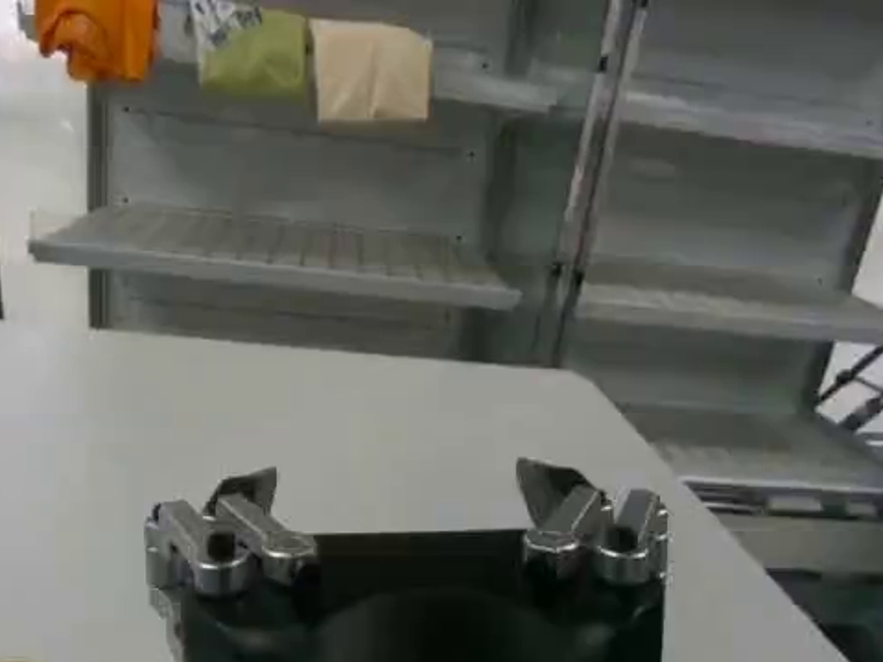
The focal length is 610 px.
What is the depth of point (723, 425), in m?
1.578
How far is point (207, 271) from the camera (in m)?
1.103
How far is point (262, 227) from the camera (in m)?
1.373
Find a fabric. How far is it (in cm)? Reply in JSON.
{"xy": [373, 58], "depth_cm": 100.4}
